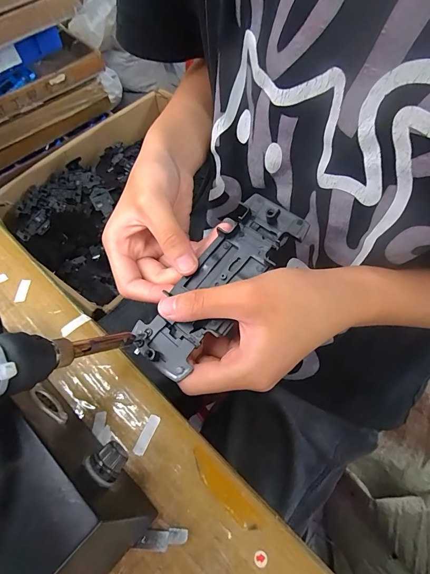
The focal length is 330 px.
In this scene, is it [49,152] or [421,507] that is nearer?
[421,507]

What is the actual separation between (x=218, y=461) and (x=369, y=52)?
0.222 metres

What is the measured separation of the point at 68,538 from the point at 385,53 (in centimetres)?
24.5

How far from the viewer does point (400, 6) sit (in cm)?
14.8

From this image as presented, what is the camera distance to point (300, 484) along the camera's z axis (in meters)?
0.339

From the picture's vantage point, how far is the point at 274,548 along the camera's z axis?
153mm

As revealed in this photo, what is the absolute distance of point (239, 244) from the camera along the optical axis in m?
0.216

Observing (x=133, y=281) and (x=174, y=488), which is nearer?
(x=174, y=488)

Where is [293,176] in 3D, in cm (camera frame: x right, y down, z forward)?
(6.1, -8.5, 25.6)

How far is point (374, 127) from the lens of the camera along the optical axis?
185 mm

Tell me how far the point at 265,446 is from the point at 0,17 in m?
0.927

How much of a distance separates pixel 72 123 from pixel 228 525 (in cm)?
101.0

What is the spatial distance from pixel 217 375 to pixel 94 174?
809 millimetres

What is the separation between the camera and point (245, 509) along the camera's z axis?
0.162 metres

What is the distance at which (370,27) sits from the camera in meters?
0.163

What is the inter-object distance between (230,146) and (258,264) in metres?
0.127

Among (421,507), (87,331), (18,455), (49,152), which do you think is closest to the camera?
(18,455)

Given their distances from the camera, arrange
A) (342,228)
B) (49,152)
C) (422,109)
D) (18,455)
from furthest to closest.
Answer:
(49,152) > (342,228) > (422,109) > (18,455)

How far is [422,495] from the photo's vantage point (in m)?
0.562

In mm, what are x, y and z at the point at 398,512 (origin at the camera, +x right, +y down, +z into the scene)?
(297, 365, 539)

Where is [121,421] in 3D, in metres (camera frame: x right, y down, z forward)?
(-0.051, 0.073, 0.180)

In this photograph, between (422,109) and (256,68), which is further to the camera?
(256,68)

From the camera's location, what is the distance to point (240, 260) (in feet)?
0.694
